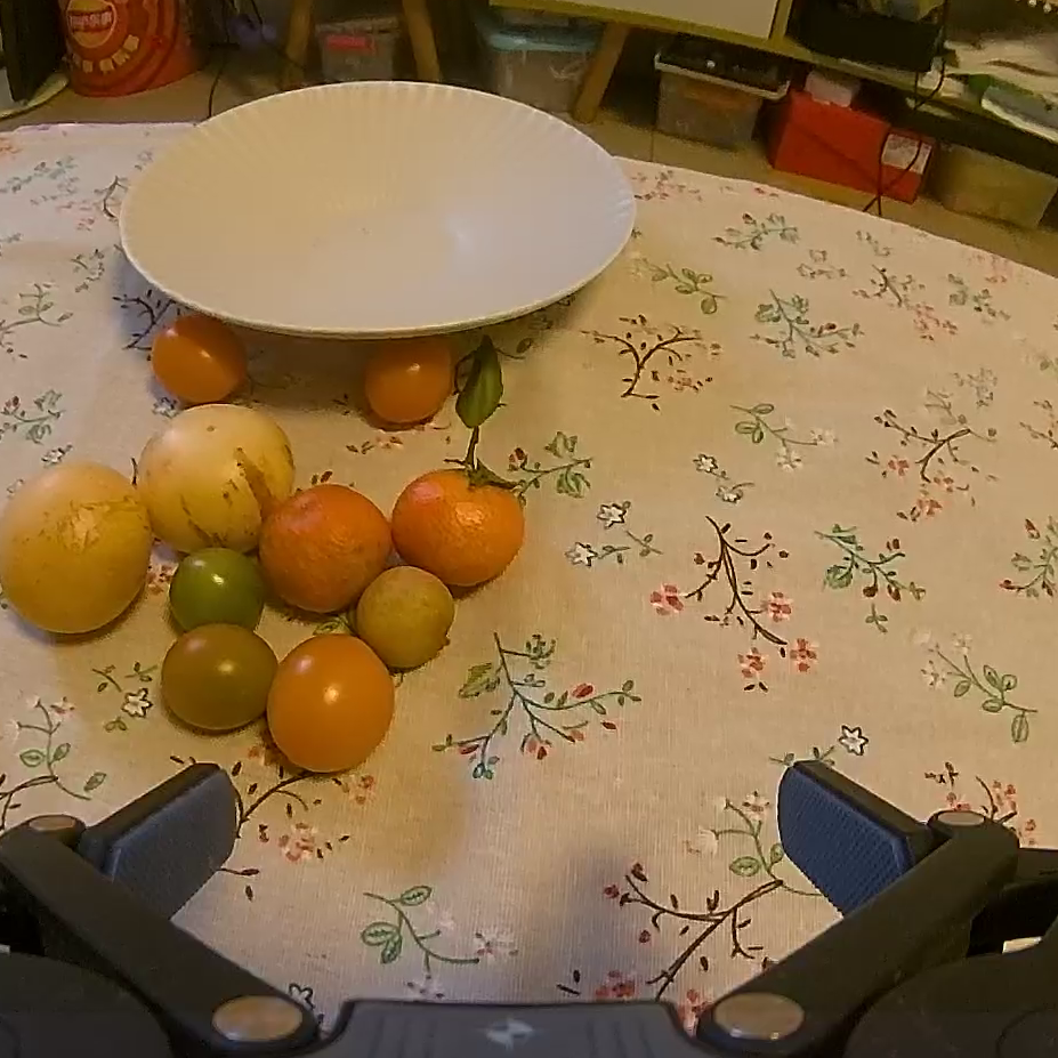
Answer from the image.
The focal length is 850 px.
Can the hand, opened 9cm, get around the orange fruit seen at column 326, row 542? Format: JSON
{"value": true}
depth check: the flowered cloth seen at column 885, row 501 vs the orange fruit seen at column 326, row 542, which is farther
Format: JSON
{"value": "flowered cloth"}
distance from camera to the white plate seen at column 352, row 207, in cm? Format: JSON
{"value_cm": 36.2}
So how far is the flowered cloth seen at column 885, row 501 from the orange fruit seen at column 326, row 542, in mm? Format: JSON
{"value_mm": 194}
